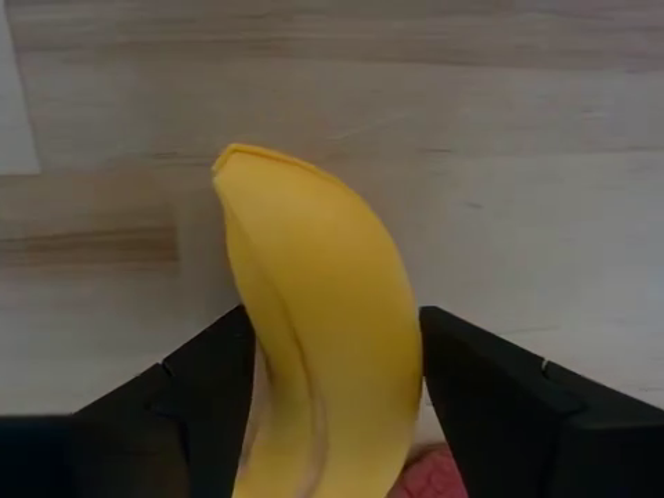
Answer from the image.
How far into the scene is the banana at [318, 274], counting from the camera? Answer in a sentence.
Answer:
The banana lies at roughly 87 mm from the camera.
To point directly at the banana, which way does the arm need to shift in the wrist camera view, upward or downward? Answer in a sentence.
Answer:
In image space, the end effector points at the banana after moving up.
